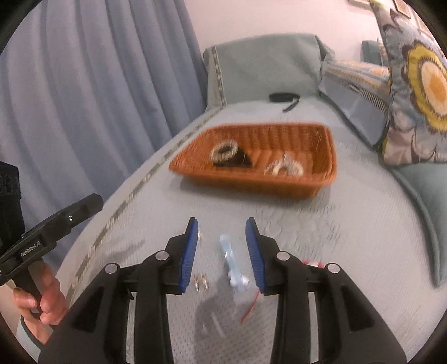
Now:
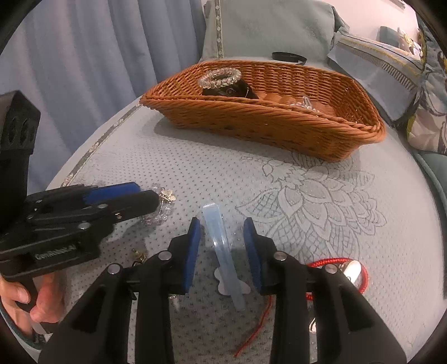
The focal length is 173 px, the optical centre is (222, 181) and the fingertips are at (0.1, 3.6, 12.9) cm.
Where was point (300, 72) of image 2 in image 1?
[284, 130]
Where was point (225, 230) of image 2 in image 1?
[232, 250]
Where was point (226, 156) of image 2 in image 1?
[231, 205]
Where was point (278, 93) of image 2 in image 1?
[269, 149]
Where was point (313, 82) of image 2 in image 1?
[295, 136]
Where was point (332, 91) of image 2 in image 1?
[310, 140]
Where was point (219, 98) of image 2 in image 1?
[224, 169]
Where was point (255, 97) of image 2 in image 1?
[250, 162]
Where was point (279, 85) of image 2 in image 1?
[269, 143]
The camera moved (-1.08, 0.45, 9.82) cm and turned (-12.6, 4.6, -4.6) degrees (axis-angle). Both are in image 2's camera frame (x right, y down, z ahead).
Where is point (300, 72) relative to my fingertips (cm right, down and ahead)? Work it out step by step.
Match in image 1: (284, 130)
Lens distortion: too large to triangulate
Depth ≈ 21.9 cm
Right of the camera ≈ 12.7 cm
Down from the camera ≈ -17.9 cm
Offset = (right, down, depth) - fingertips = (12.7, -17.9, 21.9) - (0.1, 3.6, 12.9) = (12.6, -21.5, 9.0) cm
Would closing now pinch that exact spot? no
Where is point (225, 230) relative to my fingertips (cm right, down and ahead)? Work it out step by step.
Match in image 1: (232, 250)
Lens distortion: too large to triangulate
Depth ≈ 12.7 cm
Right of the camera = (x - centre x) * depth / focal length = (225 - 222) * 12.7 / 173 = 0.2 cm
Down from the camera = (y - centre y) * depth / focal length = (230 - 181) * 12.7 / 173 = 3.6 cm
Offset = (right, down, depth) - fingertips = (0.2, 3.6, 12.7) - (0.1, 3.6, 12.9) = (0.1, 0.0, -0.2) cm
Would closing now pinch that exact spot? yes
